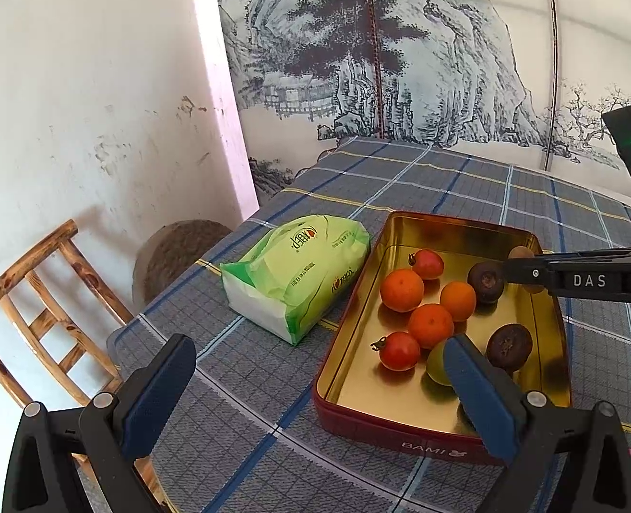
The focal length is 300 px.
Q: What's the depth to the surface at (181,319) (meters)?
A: 0.291
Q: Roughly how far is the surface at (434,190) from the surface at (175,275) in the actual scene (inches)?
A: 28.4
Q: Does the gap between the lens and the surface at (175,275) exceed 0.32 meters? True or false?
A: True.
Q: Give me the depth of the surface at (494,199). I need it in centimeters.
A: 42.8
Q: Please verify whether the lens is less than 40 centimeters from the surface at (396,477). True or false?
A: True.
